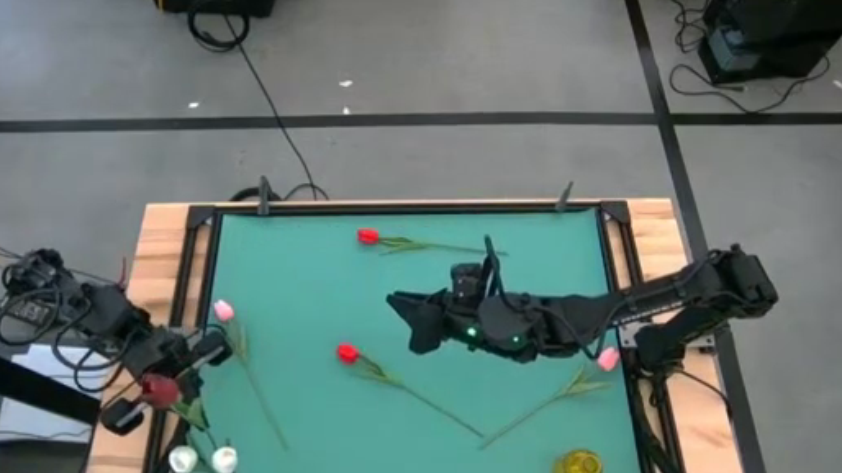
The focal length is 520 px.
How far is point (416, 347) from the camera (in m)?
0.674
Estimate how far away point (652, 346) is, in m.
0.894
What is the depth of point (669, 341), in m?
0.866
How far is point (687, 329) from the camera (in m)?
0.812
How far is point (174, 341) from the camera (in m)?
0.679
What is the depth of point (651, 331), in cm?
90.7
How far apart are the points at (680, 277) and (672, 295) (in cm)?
2.6
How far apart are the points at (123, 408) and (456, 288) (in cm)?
45.9
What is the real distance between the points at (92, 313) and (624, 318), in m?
0.677
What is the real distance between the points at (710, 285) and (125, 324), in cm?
74.5
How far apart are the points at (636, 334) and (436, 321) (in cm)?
46.9
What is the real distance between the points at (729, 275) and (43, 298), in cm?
107.2
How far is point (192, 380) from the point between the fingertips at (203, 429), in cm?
6.9
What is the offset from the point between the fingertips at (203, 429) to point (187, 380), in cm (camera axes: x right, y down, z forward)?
-2.3, -6.5, 0.4
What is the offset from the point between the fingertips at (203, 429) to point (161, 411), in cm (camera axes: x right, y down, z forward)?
-6.6, -1.9, 1.9
